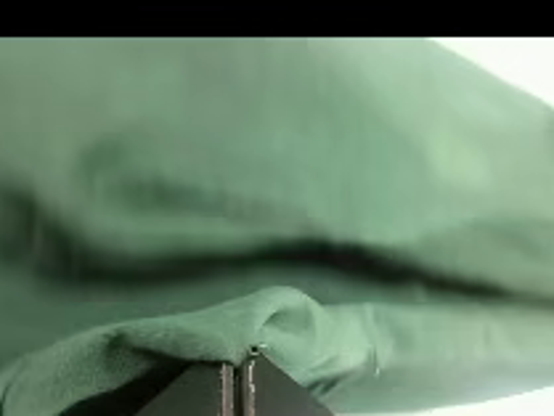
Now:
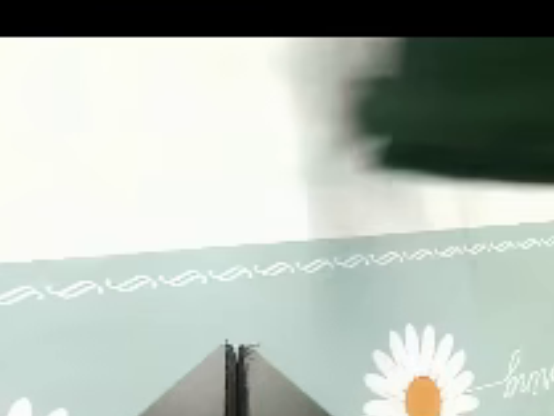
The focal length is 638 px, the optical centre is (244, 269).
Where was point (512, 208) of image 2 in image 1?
out of view
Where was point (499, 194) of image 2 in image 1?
out of view
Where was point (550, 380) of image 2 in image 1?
out of view
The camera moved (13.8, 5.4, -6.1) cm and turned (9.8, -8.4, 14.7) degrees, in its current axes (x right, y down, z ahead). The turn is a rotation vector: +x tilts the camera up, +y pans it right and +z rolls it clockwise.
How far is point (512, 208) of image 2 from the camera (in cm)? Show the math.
Same point in image 1: out of view, so can't triangulate
Estimated depth ~ 56.6 cm
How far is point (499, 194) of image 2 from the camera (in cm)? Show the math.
Same point in image 1: out of view, so can't triangulate
Estimated depth ~ 55.9 cm
